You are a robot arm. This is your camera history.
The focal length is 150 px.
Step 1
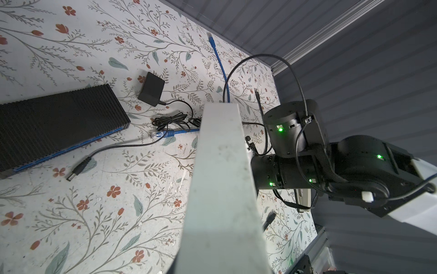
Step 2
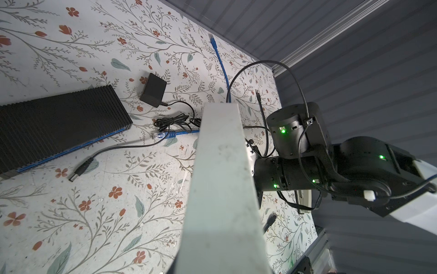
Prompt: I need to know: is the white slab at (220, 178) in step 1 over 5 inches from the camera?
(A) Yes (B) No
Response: (B)

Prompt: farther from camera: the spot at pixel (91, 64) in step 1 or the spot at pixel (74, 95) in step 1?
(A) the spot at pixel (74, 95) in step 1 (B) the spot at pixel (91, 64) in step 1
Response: (B)

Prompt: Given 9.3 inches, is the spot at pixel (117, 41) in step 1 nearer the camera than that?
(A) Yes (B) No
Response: (B)

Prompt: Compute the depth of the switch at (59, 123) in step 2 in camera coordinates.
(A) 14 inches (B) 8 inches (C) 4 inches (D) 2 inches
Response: (B)

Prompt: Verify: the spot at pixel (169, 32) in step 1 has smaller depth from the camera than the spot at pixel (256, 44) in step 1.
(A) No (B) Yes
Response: (B)

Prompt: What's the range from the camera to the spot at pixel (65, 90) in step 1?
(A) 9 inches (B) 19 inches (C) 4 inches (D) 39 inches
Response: (A)

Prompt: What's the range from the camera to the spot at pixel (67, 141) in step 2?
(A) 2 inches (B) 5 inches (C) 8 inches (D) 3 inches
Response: (C)

